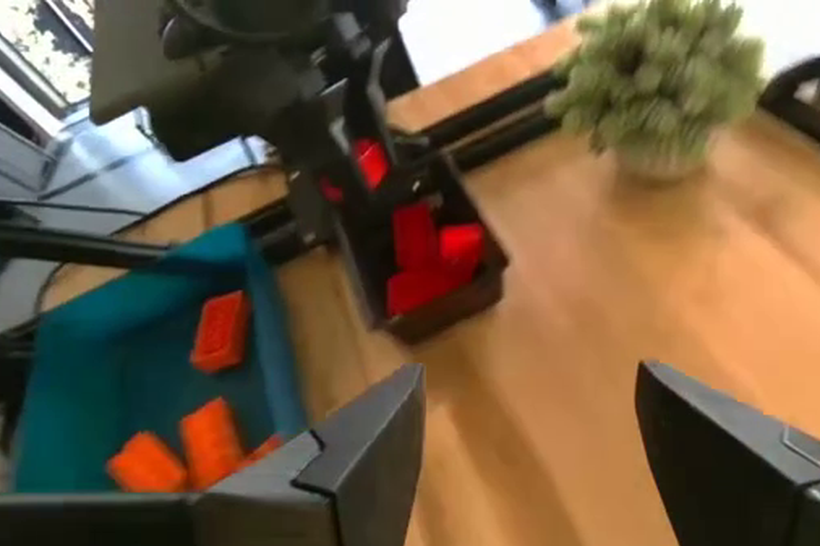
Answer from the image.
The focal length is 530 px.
Measured along its longest side, the orange-red block @ (x=216, y=355) is about 0.069m.
The orange-red block @ (x=216, y=355) is roughly 0.041m across.
